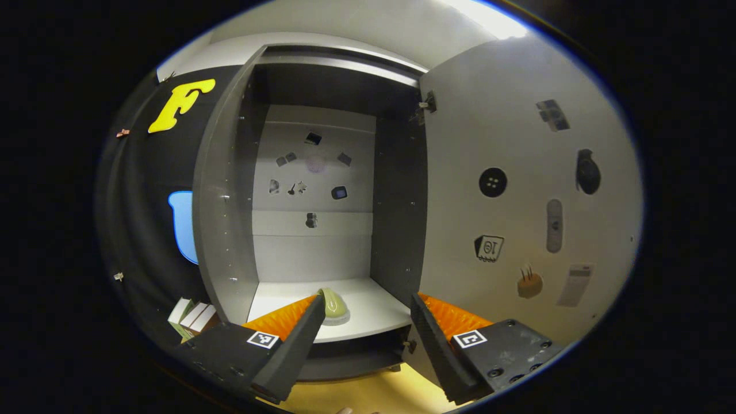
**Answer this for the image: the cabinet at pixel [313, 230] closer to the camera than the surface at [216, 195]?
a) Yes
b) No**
b)

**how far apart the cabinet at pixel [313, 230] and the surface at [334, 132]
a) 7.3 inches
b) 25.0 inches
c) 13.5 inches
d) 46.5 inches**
c)

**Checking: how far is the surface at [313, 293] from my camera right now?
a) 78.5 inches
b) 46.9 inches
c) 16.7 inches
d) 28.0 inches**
c)

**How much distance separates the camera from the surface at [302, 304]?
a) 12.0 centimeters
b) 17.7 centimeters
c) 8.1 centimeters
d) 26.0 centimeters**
a)

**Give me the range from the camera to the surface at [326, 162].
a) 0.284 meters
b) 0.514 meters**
b)

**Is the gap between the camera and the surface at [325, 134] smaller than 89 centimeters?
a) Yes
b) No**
a)

